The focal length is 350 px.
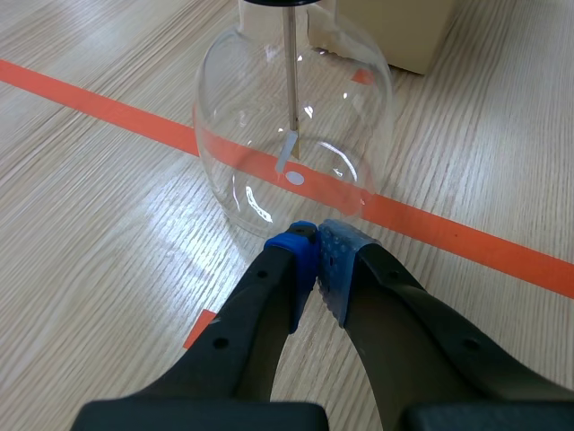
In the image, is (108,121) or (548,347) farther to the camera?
(108,121)

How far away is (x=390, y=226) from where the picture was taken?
0.20 metres

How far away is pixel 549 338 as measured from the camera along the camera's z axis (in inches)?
6.33

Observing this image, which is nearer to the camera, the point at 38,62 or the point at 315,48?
the point at 315,48

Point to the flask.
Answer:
(296, 90)

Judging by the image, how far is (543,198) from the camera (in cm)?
20.2

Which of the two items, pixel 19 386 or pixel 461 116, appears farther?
pixel 461 116

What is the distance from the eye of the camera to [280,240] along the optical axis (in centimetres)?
12.5

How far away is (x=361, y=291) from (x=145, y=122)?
200 millimetres

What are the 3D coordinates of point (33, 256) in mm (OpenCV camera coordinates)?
(-139, 19, 190)

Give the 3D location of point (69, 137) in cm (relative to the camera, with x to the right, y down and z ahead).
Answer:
(-14.9, -5.7, 23.7)

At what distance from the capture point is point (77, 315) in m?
0.17

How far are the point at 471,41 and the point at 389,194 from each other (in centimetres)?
17.6

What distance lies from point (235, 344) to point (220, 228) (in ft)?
0.41

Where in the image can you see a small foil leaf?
[284, 154]

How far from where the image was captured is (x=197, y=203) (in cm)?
20.6

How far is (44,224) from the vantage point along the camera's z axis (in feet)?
0.66

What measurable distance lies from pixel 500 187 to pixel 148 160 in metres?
0.22

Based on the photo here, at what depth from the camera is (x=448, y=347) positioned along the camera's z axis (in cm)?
7.4
